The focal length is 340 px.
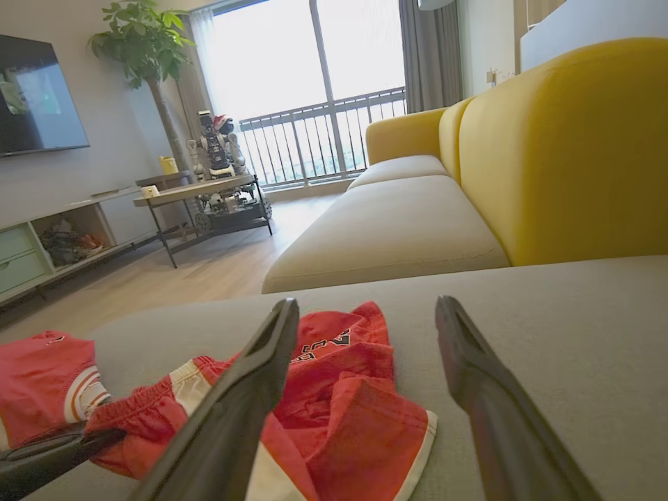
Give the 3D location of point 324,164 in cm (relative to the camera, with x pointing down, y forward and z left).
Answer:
(-92.4, 373.0, 9.4)

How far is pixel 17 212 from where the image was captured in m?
2.09

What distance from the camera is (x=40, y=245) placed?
1.97 metres

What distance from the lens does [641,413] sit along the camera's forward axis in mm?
222

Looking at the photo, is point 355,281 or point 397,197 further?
point 397,197

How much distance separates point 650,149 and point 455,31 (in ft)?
9.84

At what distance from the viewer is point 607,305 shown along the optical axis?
0.34m

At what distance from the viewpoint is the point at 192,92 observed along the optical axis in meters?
3.61

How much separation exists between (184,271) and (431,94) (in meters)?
2.58

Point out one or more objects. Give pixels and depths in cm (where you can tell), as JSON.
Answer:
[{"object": "bright window", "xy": [306, 62]}, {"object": "potted plant", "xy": [138, 48], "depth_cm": 289.3}]

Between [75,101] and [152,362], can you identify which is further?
[75,101]

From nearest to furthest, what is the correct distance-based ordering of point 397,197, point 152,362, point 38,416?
1. point 38,416
2. point 152,362
3. point 397,197

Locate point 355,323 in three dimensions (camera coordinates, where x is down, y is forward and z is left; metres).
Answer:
(0.068, 0.318, -0.020)

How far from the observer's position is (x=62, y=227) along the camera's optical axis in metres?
2.28

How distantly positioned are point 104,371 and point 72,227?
239.0cm

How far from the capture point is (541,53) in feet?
3.96

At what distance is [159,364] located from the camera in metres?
0.42

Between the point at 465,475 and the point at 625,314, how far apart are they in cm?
24.9
